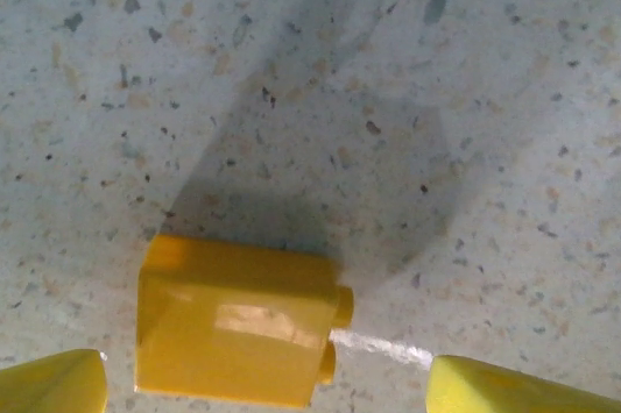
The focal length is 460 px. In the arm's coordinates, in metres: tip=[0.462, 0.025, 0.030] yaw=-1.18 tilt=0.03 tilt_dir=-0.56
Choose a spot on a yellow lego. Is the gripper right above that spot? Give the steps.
Yellow lego: pixel (237, 322)
Where the gripper would land: (264, 369)
Gap right in the image ≈ -0.005 m
Gap up in the image ≈ 0.013 m
Image right, in the arm's axes = (cos(yaw), sin(yaw)) = (cos(-1.18), sin(-1.18)) = (0.381, -0.925)
Image up, in the arm's axes = (-sin(yaw), cos(yaw)) = (0.925, 0.381)
Move = gap right × image right + gap up × image up = -0.005 × (0.381, -0.925) + 0.013 × (0.925, 0.381) = (0.010, 0.010) m
New position = tip + move = (0.462, 0.025) + (0.010, 0.010) = (0.472, 0.035) m
Distance to move = √(0.010² + 0.010²) = 0.014 m
Lined up (within 0.02 m)? 0.014 < 0.02, so yes
